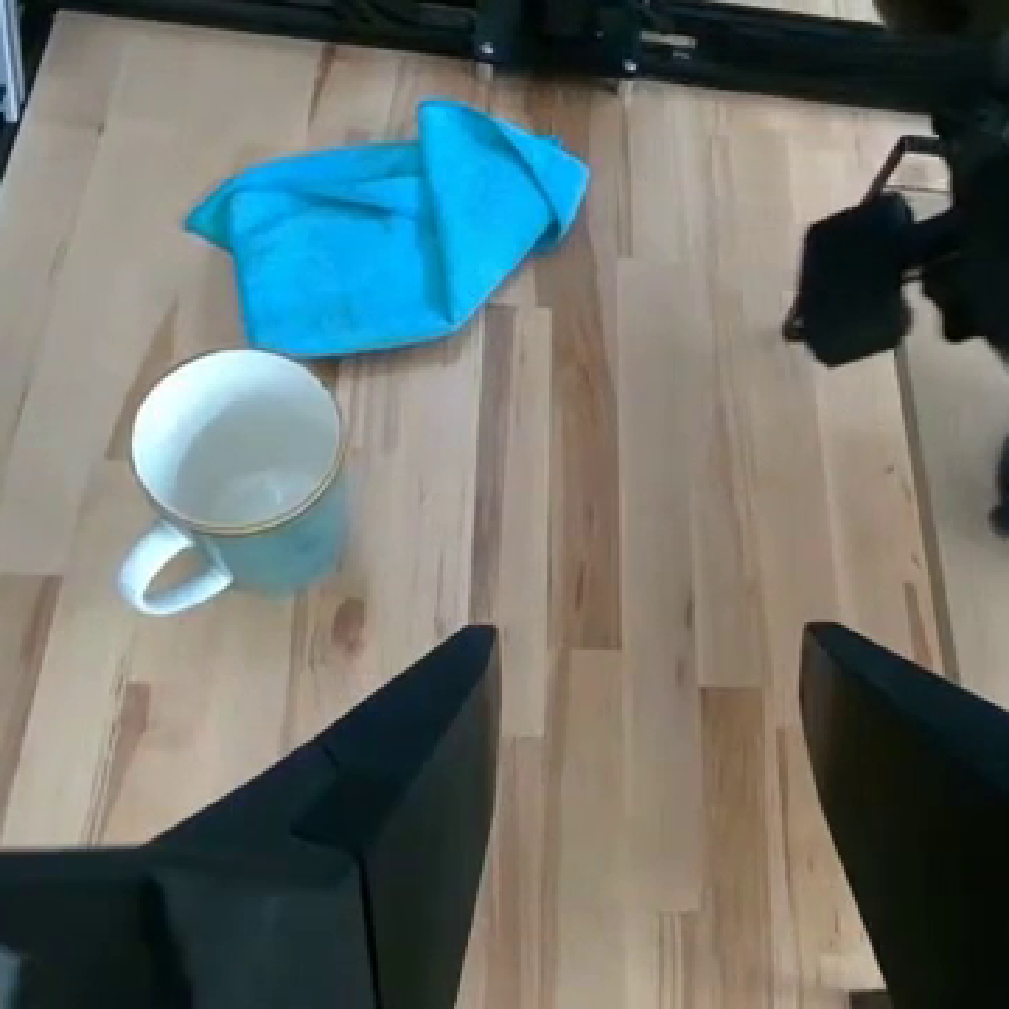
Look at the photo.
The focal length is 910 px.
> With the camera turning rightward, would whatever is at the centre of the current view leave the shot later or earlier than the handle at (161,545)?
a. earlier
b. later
b
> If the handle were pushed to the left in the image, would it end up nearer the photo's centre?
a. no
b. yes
a
